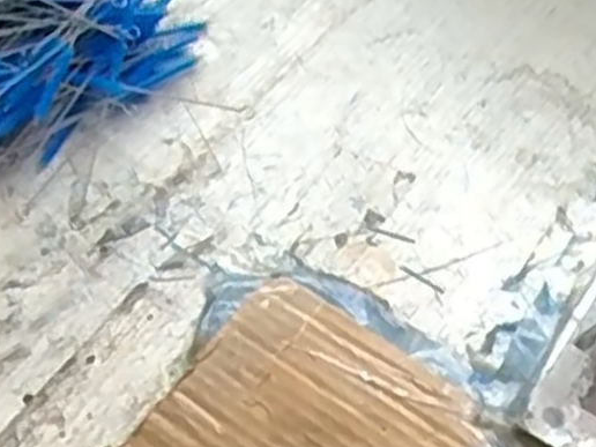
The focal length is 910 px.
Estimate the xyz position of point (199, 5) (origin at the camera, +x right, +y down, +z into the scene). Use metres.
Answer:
(-0.062, -0.137, 0.567)

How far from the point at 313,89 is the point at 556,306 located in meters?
0.187

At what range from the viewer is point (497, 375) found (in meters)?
0.409

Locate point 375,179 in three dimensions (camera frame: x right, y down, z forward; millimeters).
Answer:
(41, -23, 482)

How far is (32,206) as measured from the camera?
0.472 m

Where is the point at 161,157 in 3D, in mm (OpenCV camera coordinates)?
(-74, -36, 491)

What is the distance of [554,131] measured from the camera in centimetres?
50.2

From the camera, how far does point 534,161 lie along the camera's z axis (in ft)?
1.608

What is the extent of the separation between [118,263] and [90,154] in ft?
0.235

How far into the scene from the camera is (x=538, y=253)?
1.484ft

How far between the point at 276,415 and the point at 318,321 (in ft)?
0.161

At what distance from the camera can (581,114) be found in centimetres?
50.7

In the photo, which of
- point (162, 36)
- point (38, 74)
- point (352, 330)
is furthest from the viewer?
point (162, 36)

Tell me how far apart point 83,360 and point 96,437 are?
0.038m

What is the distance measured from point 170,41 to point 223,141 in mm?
79

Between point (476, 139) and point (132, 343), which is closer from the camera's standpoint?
point (132, 343)

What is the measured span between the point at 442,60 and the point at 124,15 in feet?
0.611

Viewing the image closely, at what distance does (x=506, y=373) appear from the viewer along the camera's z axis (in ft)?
1.345

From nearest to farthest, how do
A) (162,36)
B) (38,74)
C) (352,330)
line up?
(352,330), (38,74), (162,36)

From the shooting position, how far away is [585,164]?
0.485 metres

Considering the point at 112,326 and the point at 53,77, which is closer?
the point at 112,326

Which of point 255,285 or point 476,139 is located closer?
point 255,285

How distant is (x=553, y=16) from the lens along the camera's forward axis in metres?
0.558
